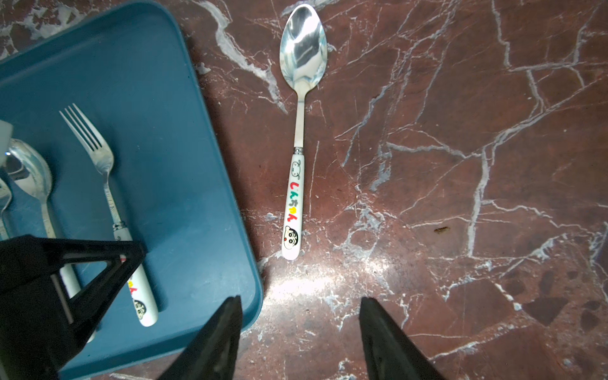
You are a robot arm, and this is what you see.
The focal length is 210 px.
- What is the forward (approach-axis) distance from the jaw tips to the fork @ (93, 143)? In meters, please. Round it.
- About 0.12 meters, forward only.
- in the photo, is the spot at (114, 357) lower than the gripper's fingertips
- Yes.
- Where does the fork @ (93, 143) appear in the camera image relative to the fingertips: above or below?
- The fork @ (93, 143) appears above the fingertips in the camera image.
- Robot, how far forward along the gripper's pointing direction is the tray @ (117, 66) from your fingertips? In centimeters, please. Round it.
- Around 14 centimeters forward.
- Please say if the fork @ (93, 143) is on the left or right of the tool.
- Looks like left.
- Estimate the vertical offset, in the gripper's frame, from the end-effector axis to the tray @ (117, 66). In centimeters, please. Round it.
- The up/down offset of the tray @ (117, 66) from the tool axis, in the gripper frame, is 9 centimeters up.
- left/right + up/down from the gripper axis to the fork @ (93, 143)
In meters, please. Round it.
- The gripper should go 0.18 meters to the left and 0.04 meters up.
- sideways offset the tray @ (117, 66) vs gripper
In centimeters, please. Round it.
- It's 16 centimeters to the left.
